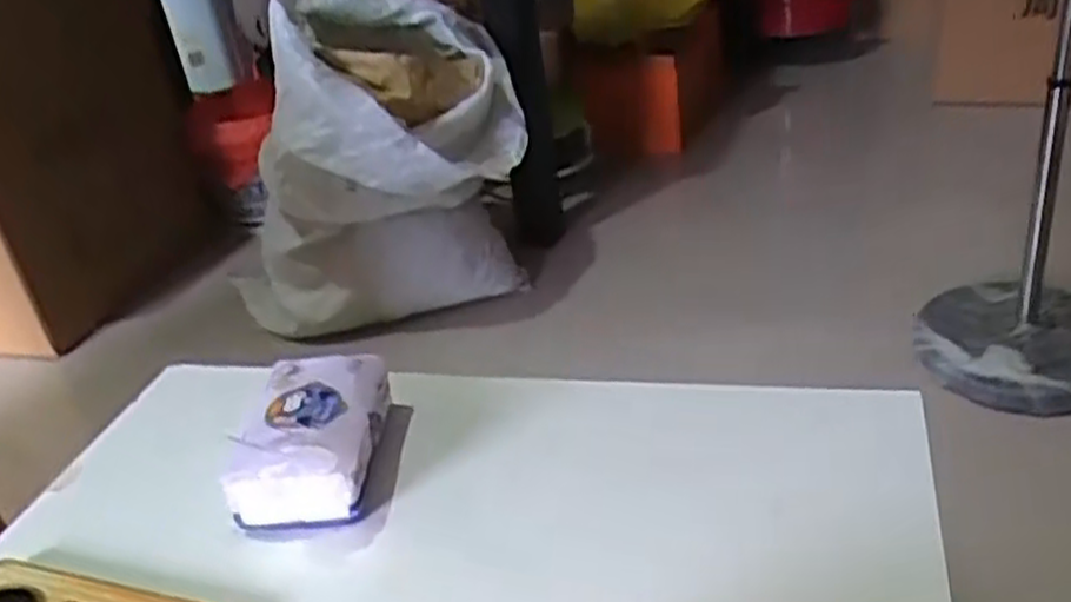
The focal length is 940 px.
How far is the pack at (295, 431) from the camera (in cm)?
54.7
